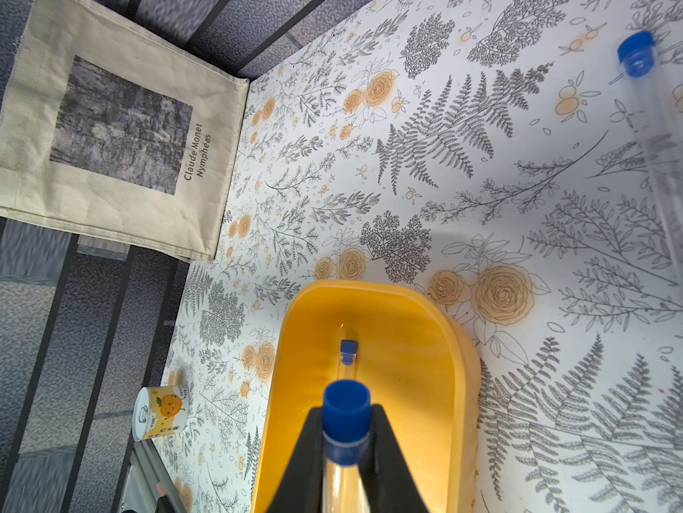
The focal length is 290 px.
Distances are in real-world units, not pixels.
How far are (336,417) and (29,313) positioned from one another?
69.3cm

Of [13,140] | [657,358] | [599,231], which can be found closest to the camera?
[657,358]

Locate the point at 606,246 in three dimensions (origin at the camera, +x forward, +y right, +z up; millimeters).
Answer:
(171, 158, 5)

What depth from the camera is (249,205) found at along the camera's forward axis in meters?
0.49

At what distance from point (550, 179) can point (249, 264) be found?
38.5 cm

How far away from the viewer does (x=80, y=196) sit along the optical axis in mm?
457

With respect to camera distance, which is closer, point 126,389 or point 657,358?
point 657,358

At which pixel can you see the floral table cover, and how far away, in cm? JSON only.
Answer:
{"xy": [415, 178], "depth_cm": 27.2}

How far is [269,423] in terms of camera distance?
9.57 inches

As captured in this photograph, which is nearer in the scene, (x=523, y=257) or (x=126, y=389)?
(x=523, y=257)

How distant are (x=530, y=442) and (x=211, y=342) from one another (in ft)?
1.48

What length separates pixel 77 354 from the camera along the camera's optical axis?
0.55 meters

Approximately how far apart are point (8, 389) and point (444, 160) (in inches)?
29.90

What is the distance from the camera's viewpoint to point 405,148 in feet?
0.94

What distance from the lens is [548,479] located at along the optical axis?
0.17 metres

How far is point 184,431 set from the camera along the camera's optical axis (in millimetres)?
481

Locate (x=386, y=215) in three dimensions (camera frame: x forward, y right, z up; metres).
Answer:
(0.286, 0.045, 0.038)

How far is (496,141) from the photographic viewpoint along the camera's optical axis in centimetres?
22.8
